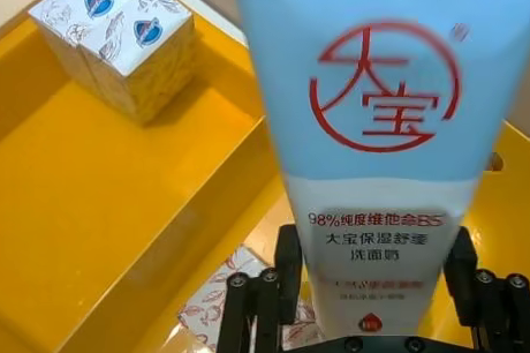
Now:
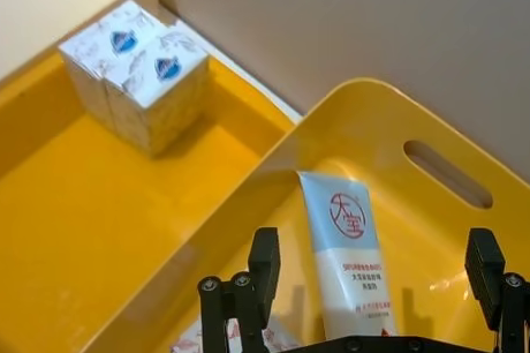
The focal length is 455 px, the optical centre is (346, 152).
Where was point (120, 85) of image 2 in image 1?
[97, 52]
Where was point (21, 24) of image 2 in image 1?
out of view
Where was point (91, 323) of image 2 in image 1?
[91, 295]
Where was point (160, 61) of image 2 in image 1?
[139, 24]
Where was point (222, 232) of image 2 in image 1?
[215, 204]
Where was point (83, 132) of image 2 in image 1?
[70, 99]
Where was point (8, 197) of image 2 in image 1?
out of view
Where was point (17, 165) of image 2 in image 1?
[5, 137]
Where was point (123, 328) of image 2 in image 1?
[114, 308]
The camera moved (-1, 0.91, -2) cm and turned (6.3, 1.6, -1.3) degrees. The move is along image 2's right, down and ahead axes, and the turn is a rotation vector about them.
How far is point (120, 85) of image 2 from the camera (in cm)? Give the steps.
Same point in image 1: (97, 52)
Lens distortion: small
With the camera's turn undone = (97, 52) rotated by (-6.3, -1.6, 1.3) degrees = (87, 97)
Disparity in x = 87 - 120 = -33 px
Pixels from centre = 87 - 346 = -259 px
Depth = (focal length * move right - pixels from centre * move ahead) / disparity = (455 * (-1) - (-259) * (-2)) / (-33) = (-455 - 518) / (-33) = -973 / (-33) = 29.5 cm
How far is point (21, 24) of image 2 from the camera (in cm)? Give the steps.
Same point in image 1: out of view, so can't triangulate
Estimated depth: about 40.2 cm
